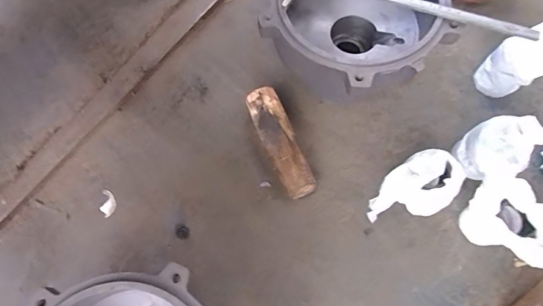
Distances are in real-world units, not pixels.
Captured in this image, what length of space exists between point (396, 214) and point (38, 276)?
444 millimetres

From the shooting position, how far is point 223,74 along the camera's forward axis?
52.8 cm

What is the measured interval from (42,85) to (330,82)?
0.387 meters

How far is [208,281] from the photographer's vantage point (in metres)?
0.424

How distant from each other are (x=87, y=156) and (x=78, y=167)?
0.019 meters

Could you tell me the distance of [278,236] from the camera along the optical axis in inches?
17.65

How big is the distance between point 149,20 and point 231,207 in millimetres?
303

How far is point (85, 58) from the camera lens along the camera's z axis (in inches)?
19.79

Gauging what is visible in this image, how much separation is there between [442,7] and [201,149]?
31.9 centimetres

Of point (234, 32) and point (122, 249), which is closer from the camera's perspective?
point (122, 249)

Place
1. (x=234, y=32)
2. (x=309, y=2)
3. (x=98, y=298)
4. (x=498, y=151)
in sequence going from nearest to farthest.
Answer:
(x=98, y=298) → (x=498, y=151) → (x=309, y=2) → (x=234, y=32)

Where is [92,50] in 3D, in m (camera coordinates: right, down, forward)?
(-0.256, -0.146, 0.510)

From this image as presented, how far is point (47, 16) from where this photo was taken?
0.521 m

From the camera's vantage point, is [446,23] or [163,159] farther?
[163,159]

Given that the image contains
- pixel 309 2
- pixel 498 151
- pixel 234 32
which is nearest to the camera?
pixel 498 151

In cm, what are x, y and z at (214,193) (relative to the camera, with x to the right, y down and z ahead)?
(-7.4, 5.2, 46.2)

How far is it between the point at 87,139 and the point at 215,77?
197 mm

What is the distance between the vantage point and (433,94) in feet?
1.741

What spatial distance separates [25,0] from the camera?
1.738 ft

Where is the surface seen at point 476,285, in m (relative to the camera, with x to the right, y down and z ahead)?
(0.235, 0.154, 0.446)

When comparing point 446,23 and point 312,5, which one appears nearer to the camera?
point 446,23

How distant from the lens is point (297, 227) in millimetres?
454

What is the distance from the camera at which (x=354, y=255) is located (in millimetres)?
448
